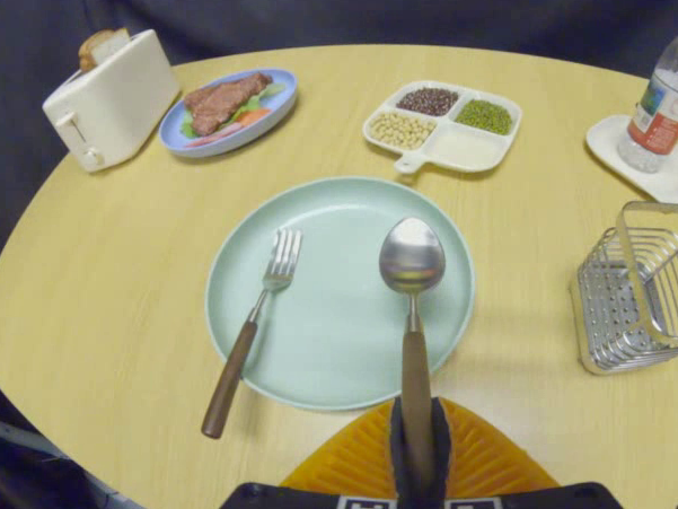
Which is the closer of the two, the fork at column 254, row 326 or the spoon at column 412, row 281?
Answer: spoon
What's the range from the camera to the pale green plate at column 342, row 360 (m)?
Answer: 0.252
I'm checking: point column 494, row 34 further than 0.24 m from the camera?
Answer: yep
point column 410, row 284 vs point column 341, row 470, which is further away
Answer: point column 410, row 284
what depth is point column 542, row 371 at
Give it in m.
Answer: 0.217
Which is farther out, point column 369, row 474 or point column 530, row 493?
Answer: point column 369, row 474
Camera-to-point column 483, row 142 range (m)?
Answer: 0.344
Any idea how far the spoon at column 412, row 281 is from the pale green plate at column 342, row 360 (m)?
Answer: 0.094
